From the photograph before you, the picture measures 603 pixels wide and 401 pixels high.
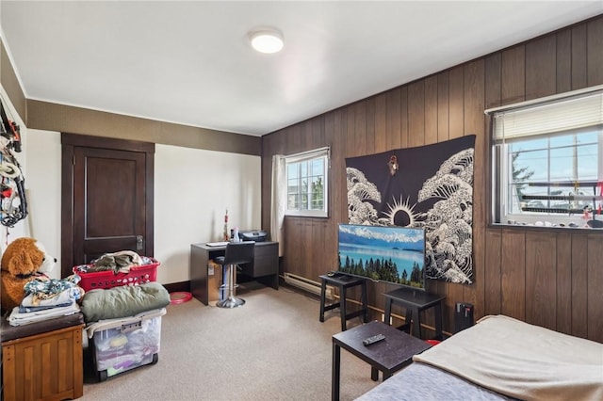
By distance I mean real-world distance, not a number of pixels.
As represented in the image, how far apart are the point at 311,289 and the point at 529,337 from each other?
2721 millimetres

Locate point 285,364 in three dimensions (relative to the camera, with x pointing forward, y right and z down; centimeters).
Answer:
(241, -14, 137)

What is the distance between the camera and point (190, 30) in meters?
2.03

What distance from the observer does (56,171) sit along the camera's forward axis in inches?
136

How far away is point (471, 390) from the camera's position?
4.37ft

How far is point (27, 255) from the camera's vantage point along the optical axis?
207 cm

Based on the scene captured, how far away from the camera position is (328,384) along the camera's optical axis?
2.15 meters

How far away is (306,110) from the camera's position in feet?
12.6

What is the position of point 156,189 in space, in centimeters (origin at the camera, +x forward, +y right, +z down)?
(413, -207, -15)

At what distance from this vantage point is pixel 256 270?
14.1 ft

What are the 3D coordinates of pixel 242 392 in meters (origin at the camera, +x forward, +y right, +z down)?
(2.07, -0.42, 1.37)

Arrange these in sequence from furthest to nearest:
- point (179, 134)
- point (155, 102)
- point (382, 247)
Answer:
point (179, 134)
point (155, 102)
point (382, 247)

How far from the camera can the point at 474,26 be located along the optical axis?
79.4 inches

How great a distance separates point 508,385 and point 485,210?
1416mm

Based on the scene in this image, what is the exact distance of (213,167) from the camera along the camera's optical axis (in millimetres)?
4648

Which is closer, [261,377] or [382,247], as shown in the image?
[261,377]

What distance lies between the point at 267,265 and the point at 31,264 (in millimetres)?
2792

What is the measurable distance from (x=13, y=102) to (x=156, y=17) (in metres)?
1.82

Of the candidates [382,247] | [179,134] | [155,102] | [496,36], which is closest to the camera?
[496,36]

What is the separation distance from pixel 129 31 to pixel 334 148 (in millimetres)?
2455

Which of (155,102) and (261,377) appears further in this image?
(155,102)

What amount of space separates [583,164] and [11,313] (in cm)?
397

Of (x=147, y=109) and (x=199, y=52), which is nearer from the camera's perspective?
(x=199, y=52)
